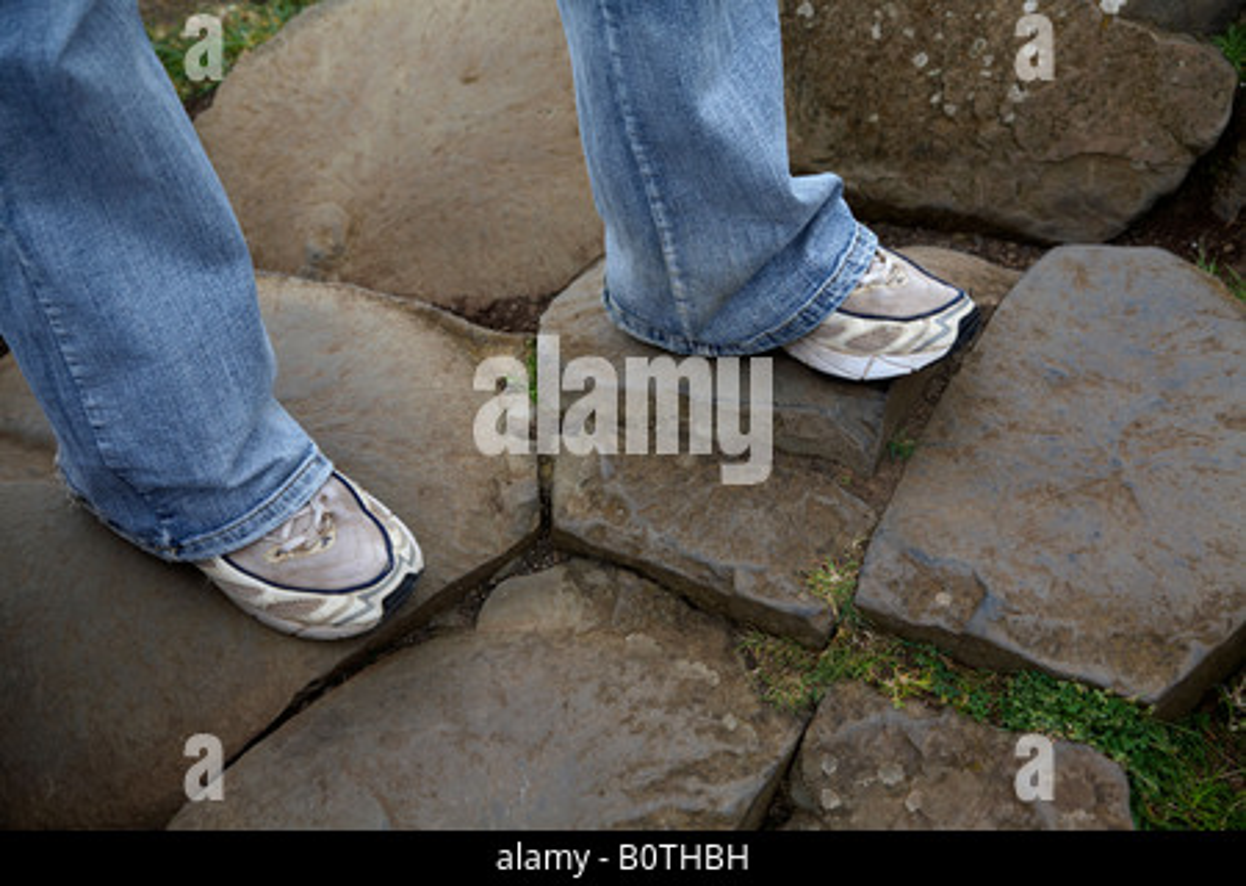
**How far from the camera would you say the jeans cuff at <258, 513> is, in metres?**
Around 1.29 meters.

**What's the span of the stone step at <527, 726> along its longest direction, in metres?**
Looks like 0.51 meters.

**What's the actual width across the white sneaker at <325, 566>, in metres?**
Maybe 0.11 meters.

